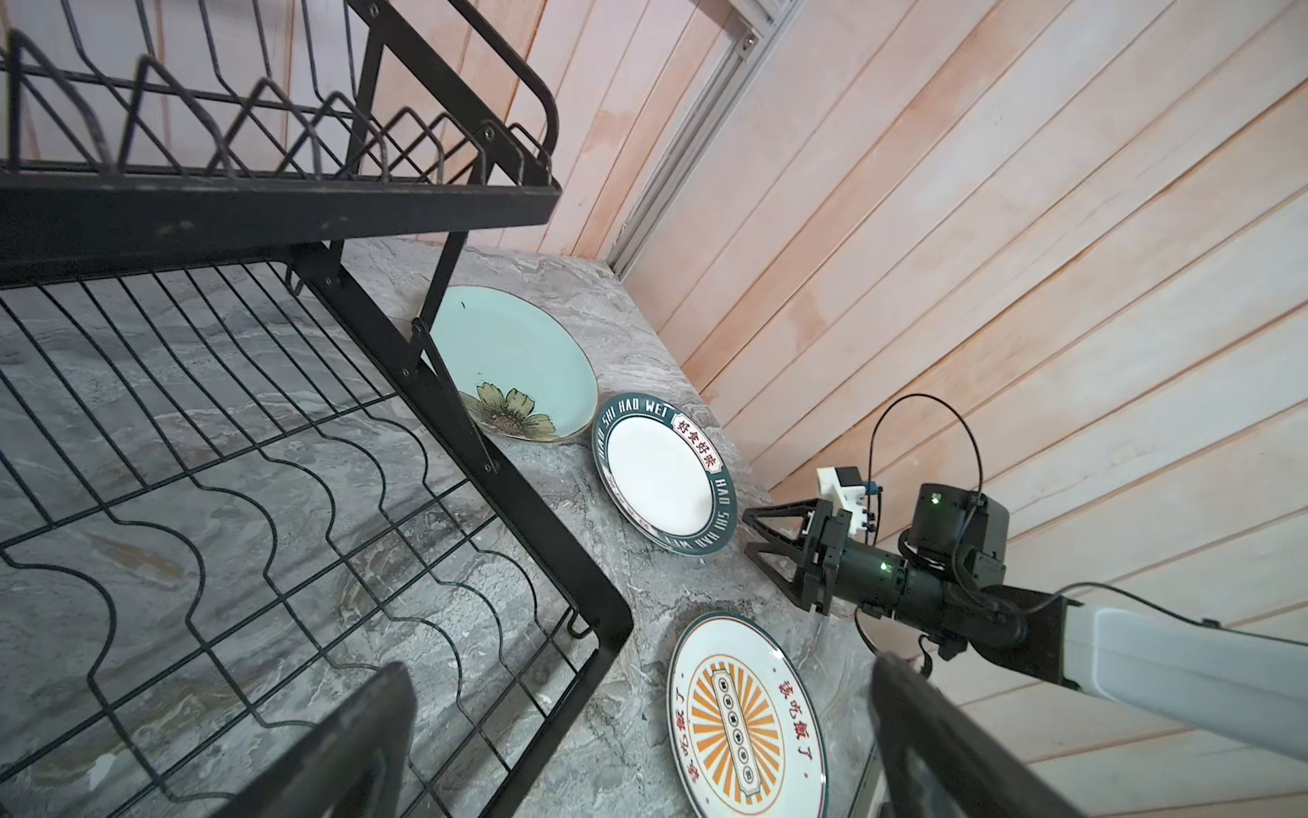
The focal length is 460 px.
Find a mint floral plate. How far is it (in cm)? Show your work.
Pixel: (515, 362)
Endpoints: (479, 286), (554, 441)
Apparent size = √((554 − 479)² + (441 − 286)²) = 172 px
Actual size ≈ 19.4 cm
Depth = focal length × actual size ÷ apparent size = 460 × 19.4 ÷ 172 = 51.9 cm
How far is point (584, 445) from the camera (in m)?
0.506
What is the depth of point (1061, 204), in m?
0.477
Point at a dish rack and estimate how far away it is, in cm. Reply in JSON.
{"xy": [270, 523], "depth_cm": 29.3}
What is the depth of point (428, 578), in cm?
33.2
